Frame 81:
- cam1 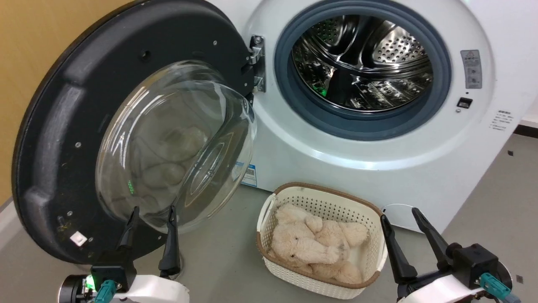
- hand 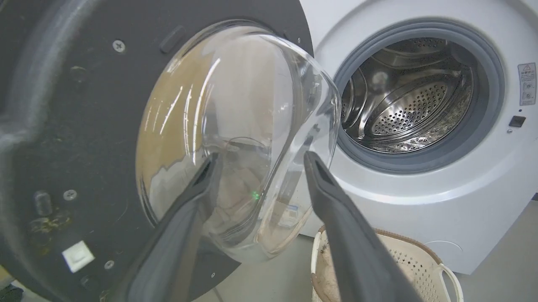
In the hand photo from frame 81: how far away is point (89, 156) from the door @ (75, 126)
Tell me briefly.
The straight-line distance between the door @ (75, 126) and point (89, 156) is 2.3 centimeters.
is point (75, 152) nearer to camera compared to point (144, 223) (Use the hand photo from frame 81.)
Yes.
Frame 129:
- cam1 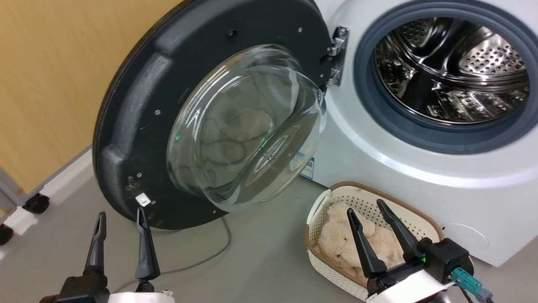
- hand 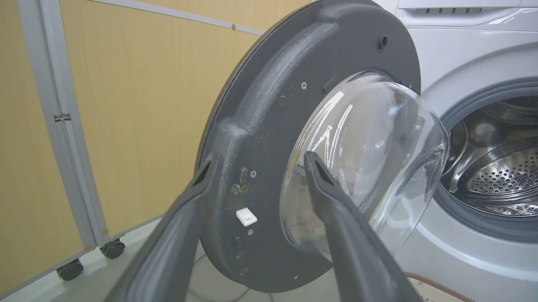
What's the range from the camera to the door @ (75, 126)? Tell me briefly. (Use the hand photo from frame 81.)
The door @ (75, 126) lies at roughly 13.6 centimeters from the camera.
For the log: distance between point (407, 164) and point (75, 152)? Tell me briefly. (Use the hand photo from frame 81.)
The segment joining point (407, 164) and point (75, 152) has a length of 60.0 centimeters.
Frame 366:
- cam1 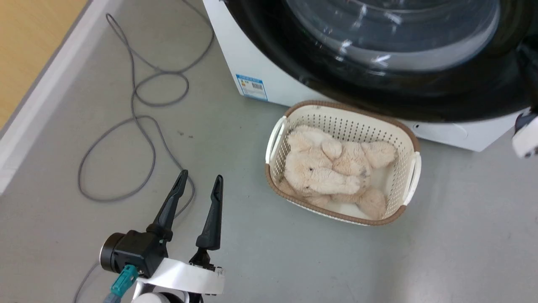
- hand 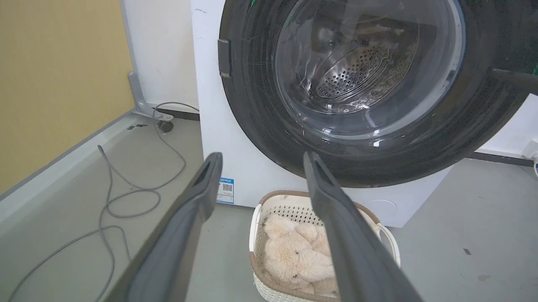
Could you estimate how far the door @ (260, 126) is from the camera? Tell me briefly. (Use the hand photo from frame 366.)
The estimated depth of the door @ (260, 126) from the camera is 43.2 centimeters.
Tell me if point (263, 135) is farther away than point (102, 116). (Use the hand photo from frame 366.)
No.
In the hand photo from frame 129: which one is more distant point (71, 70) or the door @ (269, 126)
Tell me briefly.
Comparing point (71, 70) with the door @ (269, 126), the object at greater depth is point (71, 70).
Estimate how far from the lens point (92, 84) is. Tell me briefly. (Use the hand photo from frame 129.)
From the lens, point (92, 84) is about 50.9 centimeters away.
